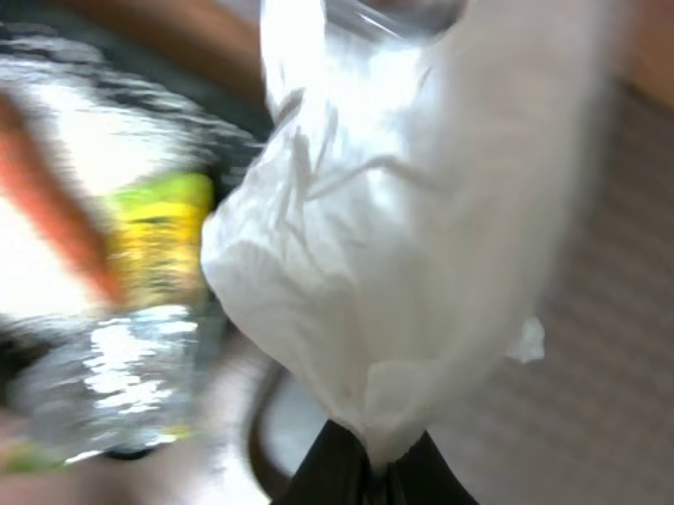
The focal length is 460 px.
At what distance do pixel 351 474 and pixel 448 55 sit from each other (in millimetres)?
244

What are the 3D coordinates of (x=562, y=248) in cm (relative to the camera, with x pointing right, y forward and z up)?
(13.3, 26.1, 0.2)

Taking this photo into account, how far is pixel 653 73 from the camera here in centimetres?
25.3

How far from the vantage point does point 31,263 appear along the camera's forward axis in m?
0.259

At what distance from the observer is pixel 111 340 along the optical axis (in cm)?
23.5

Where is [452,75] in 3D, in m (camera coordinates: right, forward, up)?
(0.066, 0.255, 0.101)

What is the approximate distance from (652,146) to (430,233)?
14.2 centimetres

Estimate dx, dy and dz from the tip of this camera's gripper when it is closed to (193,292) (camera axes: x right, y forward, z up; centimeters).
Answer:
(-7.4, 12.9, 1.5)

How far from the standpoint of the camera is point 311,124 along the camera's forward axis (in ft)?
0.841

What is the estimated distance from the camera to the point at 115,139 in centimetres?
25.3

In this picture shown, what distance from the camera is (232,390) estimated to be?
268 mm

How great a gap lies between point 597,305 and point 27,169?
1.085ft

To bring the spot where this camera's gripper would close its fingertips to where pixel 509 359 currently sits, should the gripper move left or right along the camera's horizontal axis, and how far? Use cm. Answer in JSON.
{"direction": "right", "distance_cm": 9.7}

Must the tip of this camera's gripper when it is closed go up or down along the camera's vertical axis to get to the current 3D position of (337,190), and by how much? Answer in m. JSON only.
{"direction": "up", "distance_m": 0.069}

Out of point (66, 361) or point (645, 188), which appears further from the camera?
point (645, 188)

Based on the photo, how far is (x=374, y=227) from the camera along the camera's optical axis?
261 millimetres

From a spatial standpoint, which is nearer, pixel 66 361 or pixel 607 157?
pixel 66 361

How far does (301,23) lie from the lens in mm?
249

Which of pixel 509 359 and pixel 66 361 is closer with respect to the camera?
pixel 66 361

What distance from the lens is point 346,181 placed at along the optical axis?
26.1cm

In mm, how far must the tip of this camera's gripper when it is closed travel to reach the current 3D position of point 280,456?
201

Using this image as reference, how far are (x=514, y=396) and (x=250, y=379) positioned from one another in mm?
157

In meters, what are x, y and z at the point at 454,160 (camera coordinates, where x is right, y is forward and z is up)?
(0.069, 0.263, 0.054)

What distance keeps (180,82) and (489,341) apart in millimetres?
230
